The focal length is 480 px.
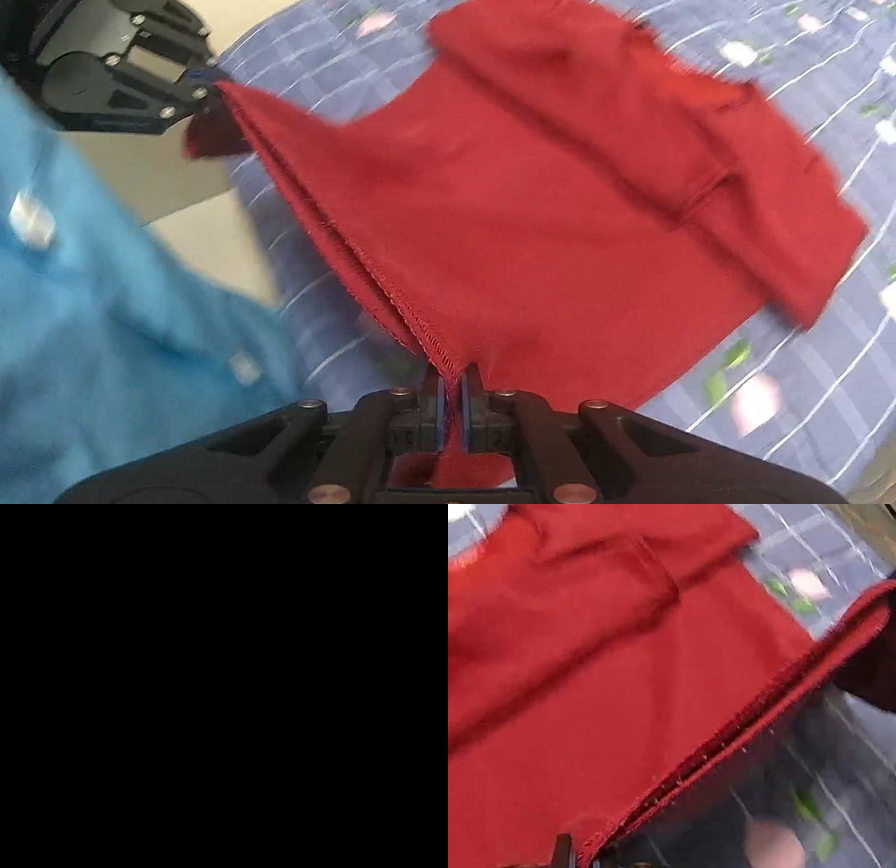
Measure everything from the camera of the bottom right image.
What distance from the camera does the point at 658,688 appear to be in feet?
1.22

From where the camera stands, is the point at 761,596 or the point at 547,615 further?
the point at 761,596

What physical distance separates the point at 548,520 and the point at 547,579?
0.311ft

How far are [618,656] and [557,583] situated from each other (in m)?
0.10

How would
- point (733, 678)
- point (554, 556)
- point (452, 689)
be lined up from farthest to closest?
point (554, 556) → point (733, 678) → point (452, 689)

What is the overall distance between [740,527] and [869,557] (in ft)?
0.57

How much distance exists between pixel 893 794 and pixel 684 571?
0.27m

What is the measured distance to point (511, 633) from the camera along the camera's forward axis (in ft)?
1.23

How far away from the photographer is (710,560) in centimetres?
45.6

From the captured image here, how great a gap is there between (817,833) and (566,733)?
19.9cm

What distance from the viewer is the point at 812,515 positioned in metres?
0.56

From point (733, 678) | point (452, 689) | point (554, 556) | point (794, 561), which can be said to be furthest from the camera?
point (794, 561)

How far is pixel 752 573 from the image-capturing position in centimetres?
48.5

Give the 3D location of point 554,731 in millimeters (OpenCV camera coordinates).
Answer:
(-86, 33, 342)

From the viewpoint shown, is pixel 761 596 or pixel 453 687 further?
pixel 761 596

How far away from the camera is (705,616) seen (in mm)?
424

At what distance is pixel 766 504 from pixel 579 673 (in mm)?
348

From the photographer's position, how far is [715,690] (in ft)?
1.24

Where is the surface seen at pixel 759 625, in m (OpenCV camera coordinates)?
(0.079, -0.054, 0.424)

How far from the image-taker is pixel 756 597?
446mm

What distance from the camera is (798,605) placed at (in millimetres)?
466

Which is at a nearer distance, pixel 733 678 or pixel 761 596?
pixel 733 678

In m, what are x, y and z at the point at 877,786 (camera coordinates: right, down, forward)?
(0.170, 0.076, 0.358)
